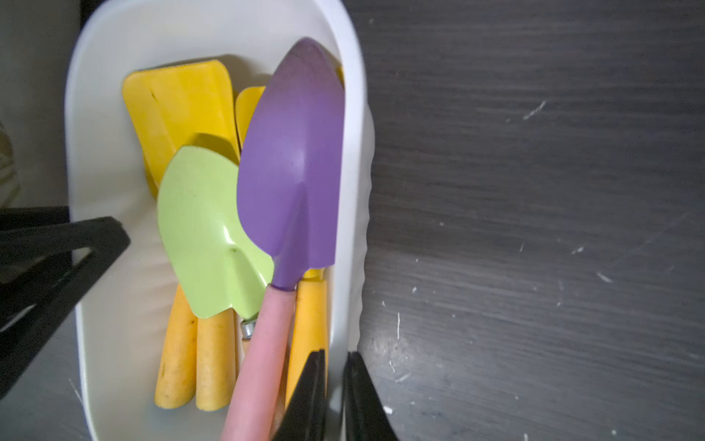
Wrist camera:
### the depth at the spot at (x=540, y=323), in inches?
5.5 in

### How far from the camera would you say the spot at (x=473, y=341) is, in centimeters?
14.9 cm

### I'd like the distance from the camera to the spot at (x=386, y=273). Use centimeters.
15.9 cm

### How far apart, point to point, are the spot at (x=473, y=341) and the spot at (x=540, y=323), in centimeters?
3.7 cm

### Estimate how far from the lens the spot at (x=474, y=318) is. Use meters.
0.147 m

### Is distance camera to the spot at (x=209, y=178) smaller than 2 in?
nope

